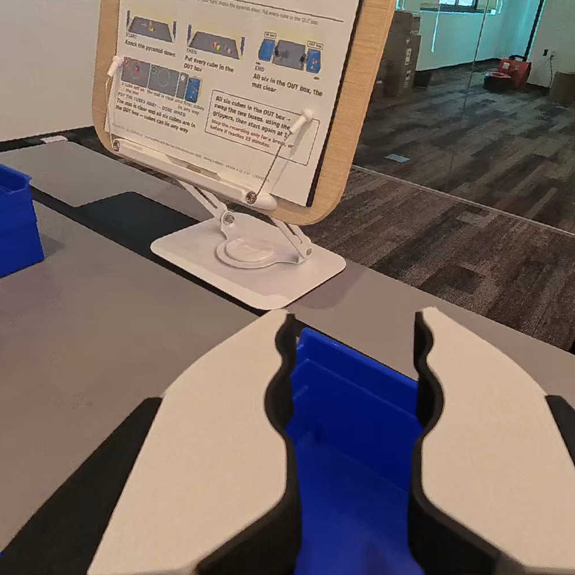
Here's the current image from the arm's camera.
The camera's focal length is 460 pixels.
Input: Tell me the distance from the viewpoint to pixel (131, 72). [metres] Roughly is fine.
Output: It's roughly 0.56 metres from the lens.
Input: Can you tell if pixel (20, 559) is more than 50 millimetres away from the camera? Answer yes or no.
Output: yes
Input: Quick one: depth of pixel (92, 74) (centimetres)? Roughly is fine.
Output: Pixel (92, 74) sits about 334 centimetres away.
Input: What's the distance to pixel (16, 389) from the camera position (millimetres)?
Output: The camera is 439 millimetres from pixel (16, 389).
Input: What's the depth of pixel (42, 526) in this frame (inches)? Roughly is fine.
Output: Close to 3 inches.
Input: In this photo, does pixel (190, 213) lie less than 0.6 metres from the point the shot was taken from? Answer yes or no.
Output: no
